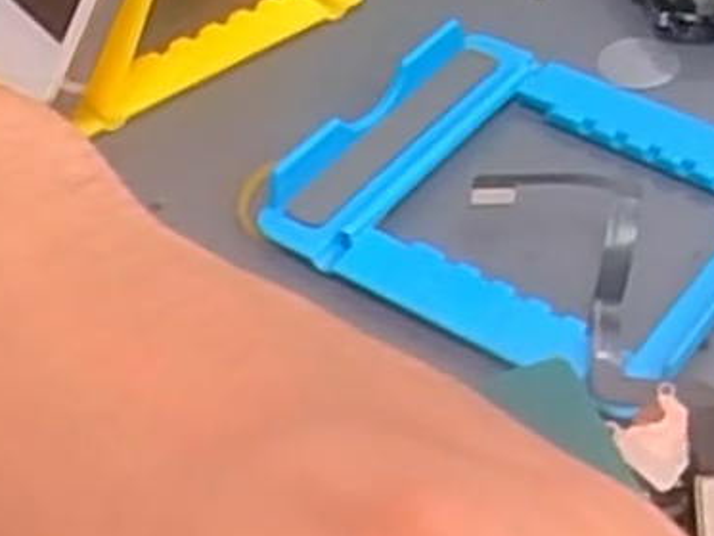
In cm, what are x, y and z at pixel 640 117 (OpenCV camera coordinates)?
(5.5, -2.9, 27.2)

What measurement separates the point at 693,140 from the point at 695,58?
0.03 m

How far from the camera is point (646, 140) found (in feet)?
0.88

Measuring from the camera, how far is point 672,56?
0.955 ft

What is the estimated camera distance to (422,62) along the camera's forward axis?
0.28 meters

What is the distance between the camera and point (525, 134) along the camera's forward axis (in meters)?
0.28

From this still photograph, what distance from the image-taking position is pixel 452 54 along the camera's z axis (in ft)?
0.95

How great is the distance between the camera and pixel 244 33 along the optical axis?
31.4 cm

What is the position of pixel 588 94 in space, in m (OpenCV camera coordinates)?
(0.046, -0.035, 0.278)

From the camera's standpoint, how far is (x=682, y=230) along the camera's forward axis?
256 millimetres

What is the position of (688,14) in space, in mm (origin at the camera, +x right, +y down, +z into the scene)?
(70, -53, 290)

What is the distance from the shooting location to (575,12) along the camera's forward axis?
0.989 ft

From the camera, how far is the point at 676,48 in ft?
0.96
